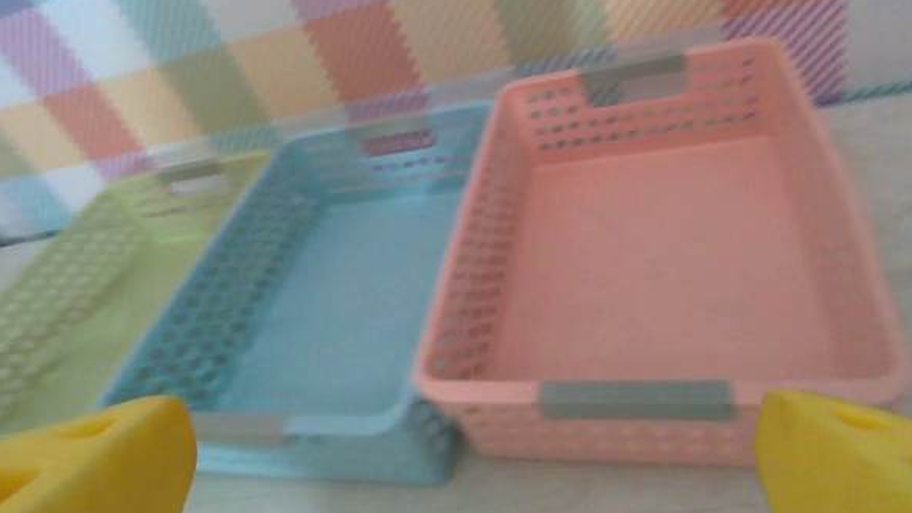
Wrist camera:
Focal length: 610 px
<question>Hit the dimpled grey grip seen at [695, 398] sideways toward the nearest side edge of the frame. Which way is that, right or left?</question>
<answer>Right.</answer>
<question>To turn away from the dimpled grey grip, should the wrist camera pan right or left?</question>
<answer>Left.</answer>
